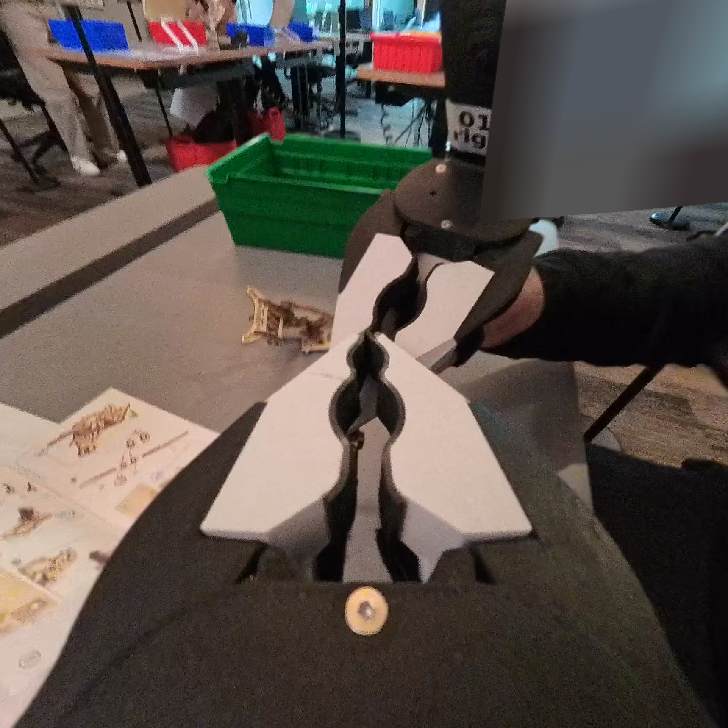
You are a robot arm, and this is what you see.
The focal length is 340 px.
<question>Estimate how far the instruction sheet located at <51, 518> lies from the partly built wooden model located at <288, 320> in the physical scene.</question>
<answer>228 mm</answer>
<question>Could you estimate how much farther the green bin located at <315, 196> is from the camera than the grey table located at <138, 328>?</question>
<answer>57 mm</answer>
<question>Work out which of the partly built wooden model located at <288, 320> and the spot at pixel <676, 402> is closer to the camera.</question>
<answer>The partly built wooden model located at <288, 320></answer>
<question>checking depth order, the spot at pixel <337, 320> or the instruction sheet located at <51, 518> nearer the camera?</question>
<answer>The spot at pixel <337, 320></answer>
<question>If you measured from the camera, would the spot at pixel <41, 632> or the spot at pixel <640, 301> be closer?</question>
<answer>The spot at pixel <41, 632></answer>
